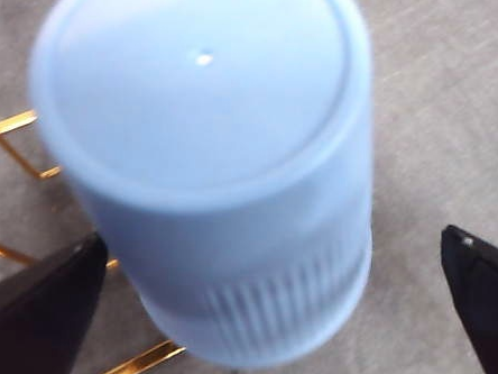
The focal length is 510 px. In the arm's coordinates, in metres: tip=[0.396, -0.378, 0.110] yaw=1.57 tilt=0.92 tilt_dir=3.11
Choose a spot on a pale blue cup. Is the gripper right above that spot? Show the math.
Pale blue cup: pixel (201, 69)
Going straight down, the gripper lands at: (274, 245)
Error right in the image ≈ -0.015 m
Error up in the image ≈ 0.008 m
Image right, in the arm's axes = (cos(yaw), sin(yaw)) = (cos(1.57), sin(1.57)) = (0.001, 1.000)
Image up, in the arm's axes = (-sin(yaw), cos(yaw)) = (-1.000, 0.001)
Move = error right × image right + error up × image up = -0.015 × (0.001, 1.000) + 0.008 × (-1.000, 0.001) = (-0.008, -0.015) m
Goal = tip + move = (0.396, -0.378) + (-0.008, -0.015) = (0.388, -0.393) m
Length of the move = √((-0.008)² + (-0.015)²) = 0.017 m
Lined up (within 0.02 m)? 0.017 < 0.02, so yes
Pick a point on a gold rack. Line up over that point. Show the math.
Gold rack: pixel (138, 365)
Going straight down, the gripper lands at: (274, 245)
Error right in the image ≈ -0.049 m
Error up in the image ≈ -0.016 m
Image right, in the arm's axes = (cos(yaw), sin(yaw)) = (cos(1.57), sin(1.57)) = (0.001, 1.000)
Image up, in the arm's axes = (-sin(yaw), cos(yaw)) = (-1.000, 0.001)
Move = error right × image right + error up × image up = -0.049 × (0.001, 1.000) + (-0.016) × (-1.000, 0.001) = (0.016, -0.049) m
Goal = tip + move = (0.396, -0.378) + (0.016, -0.049) = (0.412, -0.427) m
Length of the move = √(0.016² + (-0.049)²) = 0.052 m
Lined up to begin with (within 0.02 m)? 0.052 ≥ 0.02, so no
